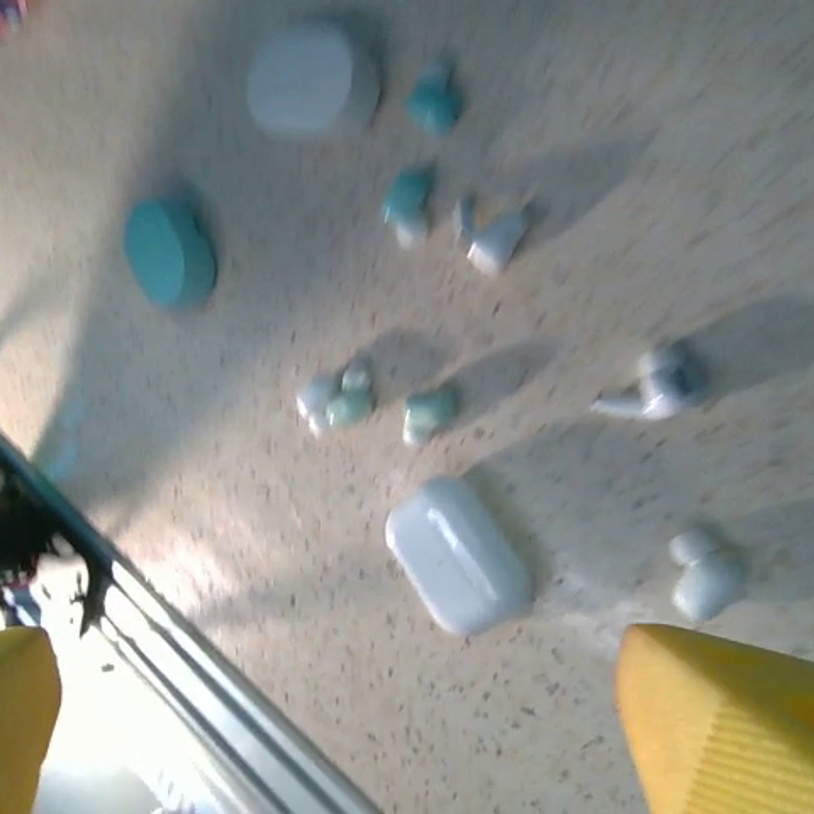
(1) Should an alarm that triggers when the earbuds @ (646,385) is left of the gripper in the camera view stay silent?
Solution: yes
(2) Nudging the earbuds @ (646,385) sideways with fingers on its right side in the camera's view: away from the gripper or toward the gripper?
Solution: toward the gripper
